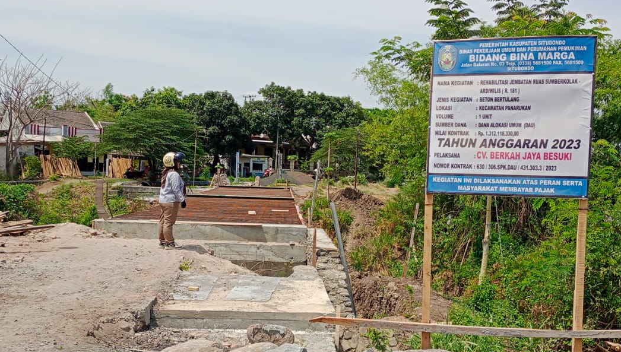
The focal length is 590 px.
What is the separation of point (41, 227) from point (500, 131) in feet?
34.5

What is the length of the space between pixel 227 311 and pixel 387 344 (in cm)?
176

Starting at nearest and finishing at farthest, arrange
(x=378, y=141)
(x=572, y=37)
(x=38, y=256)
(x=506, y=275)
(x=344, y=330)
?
1. (x=572, y=37)
2. (x=344, y=330)
3. (x=506, y=275)
4. (x=38, y=256)
5. (x=378, y=141)

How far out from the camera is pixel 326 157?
105 ft

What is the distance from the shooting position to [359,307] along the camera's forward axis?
11.5 metres

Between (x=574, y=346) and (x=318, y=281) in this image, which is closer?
(x=574, y=346)

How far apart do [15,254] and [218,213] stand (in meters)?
5.81

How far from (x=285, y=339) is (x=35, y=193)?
16.4m

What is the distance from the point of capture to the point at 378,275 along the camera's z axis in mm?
13695

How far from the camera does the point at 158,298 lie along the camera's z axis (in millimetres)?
7082

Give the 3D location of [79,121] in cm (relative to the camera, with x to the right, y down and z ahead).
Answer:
(-1865, -439, 4843)

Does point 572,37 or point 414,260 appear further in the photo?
point 414,260

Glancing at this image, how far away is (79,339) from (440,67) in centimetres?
412

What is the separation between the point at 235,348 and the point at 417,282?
865 cm

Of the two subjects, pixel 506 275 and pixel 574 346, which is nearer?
pixel 574 346

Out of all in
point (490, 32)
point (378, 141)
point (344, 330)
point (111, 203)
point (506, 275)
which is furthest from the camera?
point (111, 203)

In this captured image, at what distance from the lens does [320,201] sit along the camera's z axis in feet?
69.2

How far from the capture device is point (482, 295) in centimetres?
911

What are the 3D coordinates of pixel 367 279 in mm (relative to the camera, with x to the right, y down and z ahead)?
(1227, 2215, 12621)

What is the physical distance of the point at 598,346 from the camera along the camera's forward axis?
6148 mm

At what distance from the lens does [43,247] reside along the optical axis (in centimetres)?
1054

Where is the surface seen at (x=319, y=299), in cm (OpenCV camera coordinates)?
(11, 154, 731)

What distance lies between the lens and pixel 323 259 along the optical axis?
38.3ft
